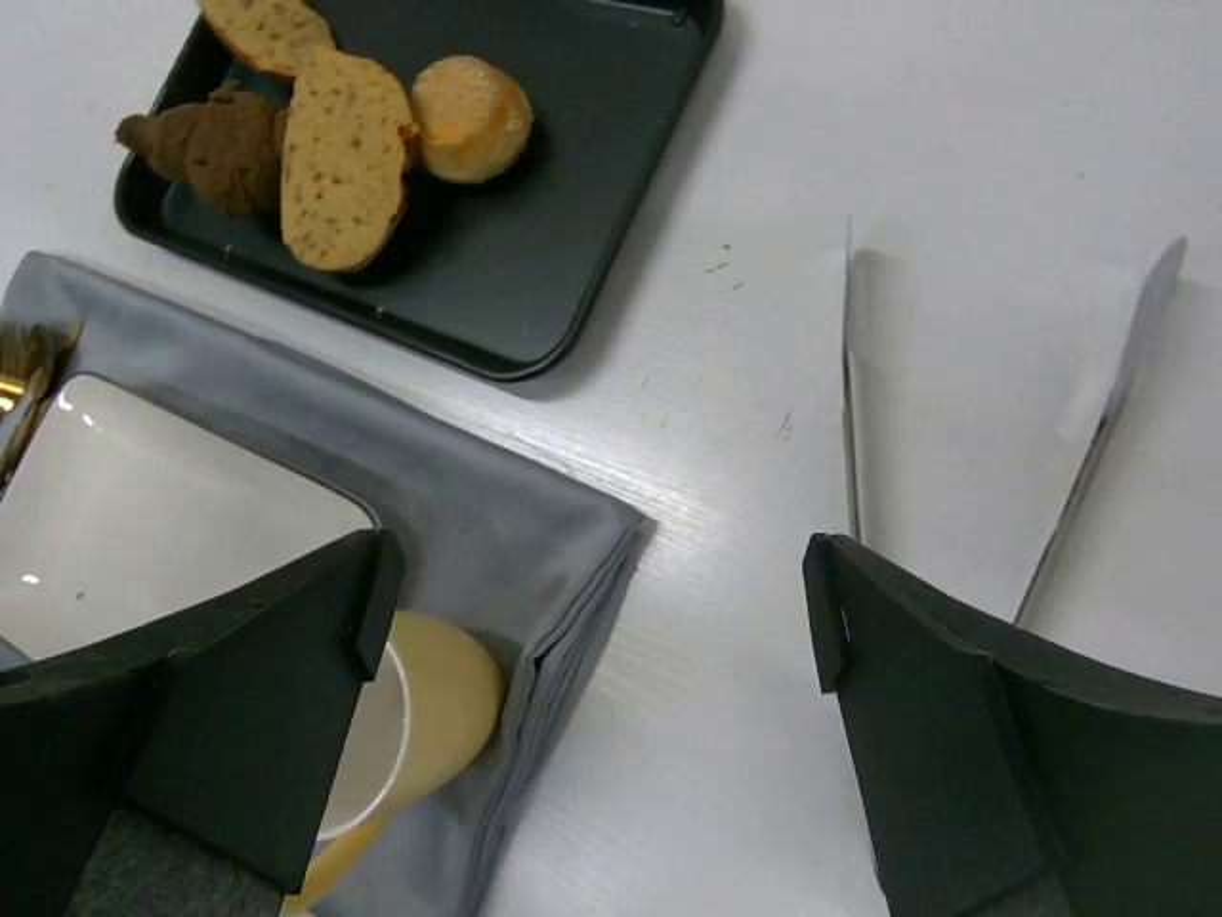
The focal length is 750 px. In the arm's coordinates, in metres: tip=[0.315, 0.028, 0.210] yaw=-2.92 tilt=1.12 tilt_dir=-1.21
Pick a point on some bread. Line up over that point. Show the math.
Bread: at (472, 113)
Spot straight below the gripper: (737, 596)
Gap right in the picture ≈ -0.122 m
Gap up in the picture ≈ 0.240 m
Picture right, in the arm's axes = (cos(yaw), sin(yaw)) = (cos(-2.92), sin(-2.92)) = (-0.976, -0.220)
Picture up, in the arm's axes = (-sin(yaw), cos(yaw)) = (0.220, -0.976)
Move = gap right × picture right + gap up × picture up = -0.122 × (-0.976, -0.220) + 0.240 × (0.220, -0.976) = (0.172, -0.207) m
Goal = tip + move = (0.315, 0.028) + (0.172, -0.207) = (0.487, -0.179) m
Distance to move = √(0.172² + (-0.207)²) = 0.269 m
Lined up before moving (within 0.02 m)? 0.269 ≥ 0.02, so no
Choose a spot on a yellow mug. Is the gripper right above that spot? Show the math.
Yellow mug: at (426, 715)
Spot straight below the gripper: (737, 596)
Gap right in the picture ≈ -0.099 m
Gap up in the picture ≈ -0.045 m
Picture right, in the arm's axes = (cos(yaw), sin(yaw)) = (cos(-2.92), sin(-2.92)) = (-0.976, -0.220)
Picture up, in the arm's axes = (-sin(yaw), cos(yaw)) = (0.220, -0.976)
Move = gap right × picture right + gap up × picture up = -0.099 × (-0.976, -0.220) + (-0.045) × (0.220, -0.976) = (0.087, 0.066) m
Goal = tip + move = (0.315, 0.028) + (0.087, 0.066) = (0.402, 0.094) m
Distance to move = √(0.087² + 0.066²) = 0.109 m
Lined up (within 0.02 m)? 0.109 ≥ 0.02, so no
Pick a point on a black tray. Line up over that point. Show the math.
Black tray: at (485, 281)
Spot straight below the gripper: (737, 596)
Gap right in the picture ≈ -0.130 m
Gap up in the picture ≈ 0.166 m
Picture right, in the arm's axes = (cos(yaw), sin(yaw)) = (cos(-2.92), sin(-2.92)) = (-0.976, -0.220)
Picture up, in the arm's axes = (-sin(yaw), cos(yaw)) = (0.220, -0.976)
Move = gap right × picture right + gap up × picture up = -0.130 × (-0.976, -0.220) + 0.166 × (0.220, -0.976) = (0.163, -0.133) m
Goal = tip + move = (0.315, 0.028) + (0.163, -0.133) = (0.478, -0.105) m
Distance to move = √(0.163² + (-0.133)²) = 0.210 m
Lined up before moving (within 0.02 m)? 0.210 ≥ 0.02, so no
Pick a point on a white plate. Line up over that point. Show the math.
White plate: at (138, 514)
Spot straight below the gripper: (737, 596)
Gap right in the picture ≈ -0.334 m
Gap up in the picture ≈ 0.046 m
Picture right, in the arm's axes = (cos(yaw), sin(yaw)) = (cos(-2.92), sin(-2.92)) = (-0.976, -0.220)
Picture up, in the arm's axes = (-sin(yaw), cos(yaw)) = (0.220, -0.976)
Move = gap right × picture right + gap up × picture up = -0.334 × (-0.976, -0.220) + 0.046 × (0.220, -0.976) = (0.336, 0.029) m
Goal = tip + move = (0.315, 0.028) + (0.336, 0.029) = (0.651, 0.057) m
Distance to move = √(0.336² + 0.029²) = 0.337 m
Lined up before moving (within 0.02 m)? 0.337 ≥ 0.02, so no
